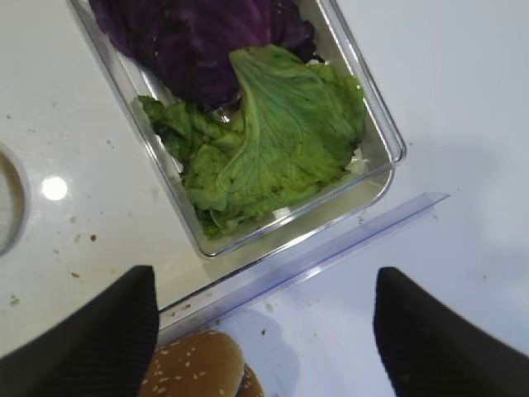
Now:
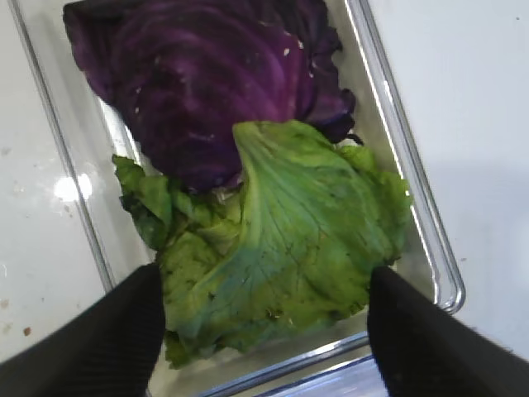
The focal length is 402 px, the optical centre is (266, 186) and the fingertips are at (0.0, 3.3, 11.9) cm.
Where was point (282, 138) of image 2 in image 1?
[265, 58]
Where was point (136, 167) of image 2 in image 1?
[157, 102]
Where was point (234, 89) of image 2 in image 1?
[225, 27]
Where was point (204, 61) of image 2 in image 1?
[201, 8]
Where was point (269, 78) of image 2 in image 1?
[249, 16]
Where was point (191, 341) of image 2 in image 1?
[220, 214]
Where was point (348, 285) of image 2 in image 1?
[327, 167]
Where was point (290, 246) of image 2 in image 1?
[282, 142]
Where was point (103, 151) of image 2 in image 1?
[130, 95]
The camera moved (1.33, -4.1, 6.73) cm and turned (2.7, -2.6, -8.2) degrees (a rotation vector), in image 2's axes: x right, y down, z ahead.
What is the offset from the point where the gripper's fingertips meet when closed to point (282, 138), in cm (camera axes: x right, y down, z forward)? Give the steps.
In image 1: (265, 58)
Lens distortion: small
Without the rotation = (265, 58) rotated by (-2.7, 2.6, 8.2) degrees = (300, 81)
Parallax in y = 81 - 138 = -57 px
Pixels from centre = 81 - 186 = -105 px
Depth = (focal length * move down - pixels from centre * move ahead) / parallax = (402 * (-4.1) - (-105) * 6.73) / (-57) = (-1648.2 - (-706.65)) / (-57) = -941.55 / (-57) = 16.5 cm
Right of the camera = (x - centre x) * depth / focal length = (282 - 266) * 16.5 / 402 = 0.7 cm
Down from the camera = (y - centre y) * depth / focal length = (138 - 186) * 16.5 / 402 = -2.0 cm
From the fingertips = (right, down, depth) - fingertips = (0.7, -2.0, 16.5) - (0.0, 3.3, 11.9) = (0.7, -5.3, 4.6) cm
Between the fingers? no
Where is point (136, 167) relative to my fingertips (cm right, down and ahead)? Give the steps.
In image 1: (157, 102)
Lens distortion: small
Without the rotation = (157, 102) rotated by (-2.7, 2.6, 8.2) degrees = (189, 109)
Parallax in y = 109 - 167 = -58 px
Pixels from centre = 109 - 186 = -77 px
Depth = (focal length * move down - pixels from centre * move ahead) / parallax = (402 * (-4.1) - (-77) * 6.73) / (-58) = (-1648.2 - (-518.21)) / (-58) = -1129.99 / (-58) = 19.5 cm
Right of the camera = (x - centre x) * depth / focal length = (136 - 266) * 19.5 / 402 = -6.3 cm
Down from the camera = (y - centre y) * depth / focal length = (167 - 186) * 19.5 / 402 = -0.9 cm
From the fingertips = (right, down, depth) - fingertips = (-6.3, -0.9, 19.5) - (0.0, 3.3, 11.9) = (-6.3, -4.2, 7.6) cm
Between the fingers? no
